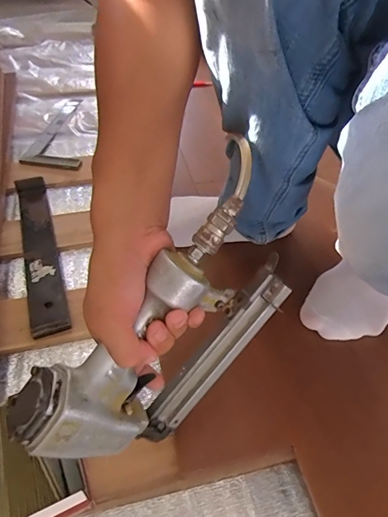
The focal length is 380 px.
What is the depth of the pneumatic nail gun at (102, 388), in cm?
35.1
